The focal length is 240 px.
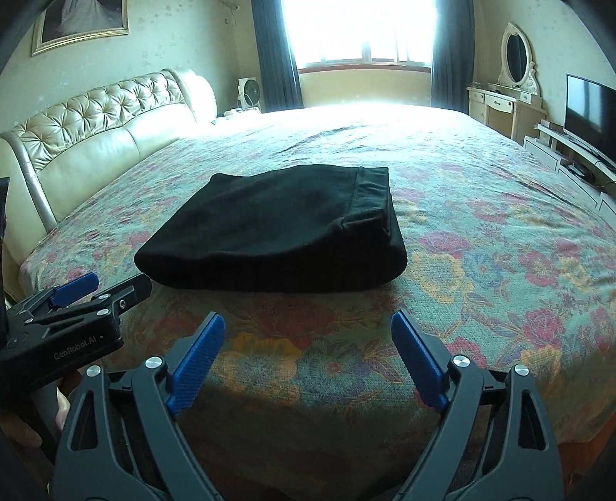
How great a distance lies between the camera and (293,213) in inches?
10.46

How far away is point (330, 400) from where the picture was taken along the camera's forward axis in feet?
0.490

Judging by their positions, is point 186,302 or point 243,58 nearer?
point 186,302

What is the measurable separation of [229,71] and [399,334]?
3.221 m

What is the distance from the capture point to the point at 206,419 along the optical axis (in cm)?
14.3

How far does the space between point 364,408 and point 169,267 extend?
0.789ft

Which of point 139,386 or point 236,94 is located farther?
point 236,94

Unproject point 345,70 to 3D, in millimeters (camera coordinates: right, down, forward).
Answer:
(461, -2282, 2359)

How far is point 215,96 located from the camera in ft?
6.661

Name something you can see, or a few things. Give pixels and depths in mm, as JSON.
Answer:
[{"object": "pants", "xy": [277, 231], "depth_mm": 245}]

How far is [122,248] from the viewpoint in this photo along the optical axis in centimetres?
34.4

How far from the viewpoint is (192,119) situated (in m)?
1.347

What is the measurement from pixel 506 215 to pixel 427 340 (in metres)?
0.350

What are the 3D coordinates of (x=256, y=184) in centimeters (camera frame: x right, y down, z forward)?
(-7.8, -9.5, 32.9)

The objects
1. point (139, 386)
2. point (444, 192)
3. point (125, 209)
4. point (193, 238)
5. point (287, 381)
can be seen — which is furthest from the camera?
point (125, 209)

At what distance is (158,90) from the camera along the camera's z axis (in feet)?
3.497

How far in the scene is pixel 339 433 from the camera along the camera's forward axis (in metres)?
0.130

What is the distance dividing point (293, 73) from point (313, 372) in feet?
10.324
